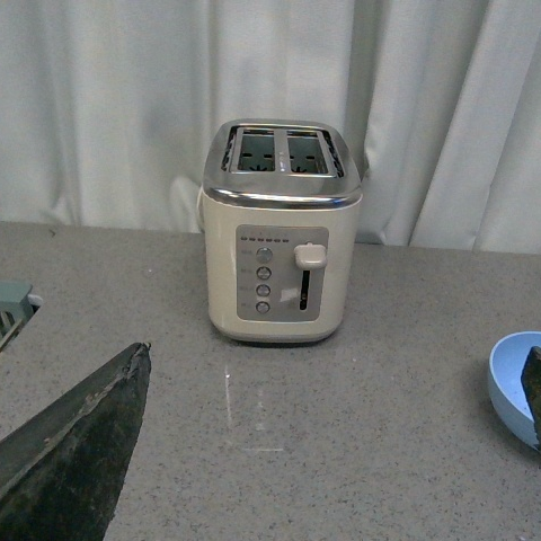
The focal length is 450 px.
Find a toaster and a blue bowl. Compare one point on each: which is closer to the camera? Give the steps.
Toaster: pixel (280, 196), depth ≈ 39.2 cm
Blue bowl: pixel (510, 354), depth ≈ 44.8 cm
Compare the depths: 39.2 < 44.8
Answer: toaster
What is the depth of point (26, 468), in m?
0.06
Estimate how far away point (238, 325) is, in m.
0.47
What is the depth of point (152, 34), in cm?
55.2
